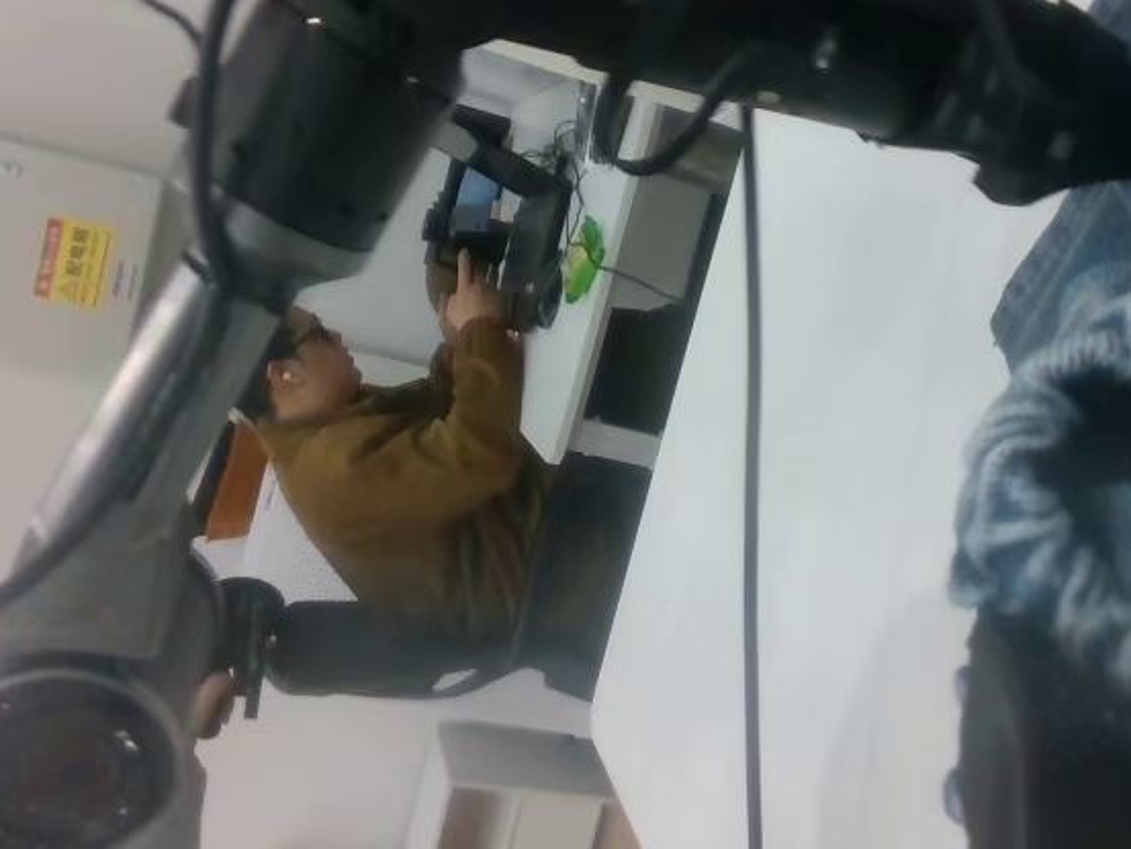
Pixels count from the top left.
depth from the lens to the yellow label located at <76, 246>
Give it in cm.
311.7 centimetres
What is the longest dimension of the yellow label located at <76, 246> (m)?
0.210 metres
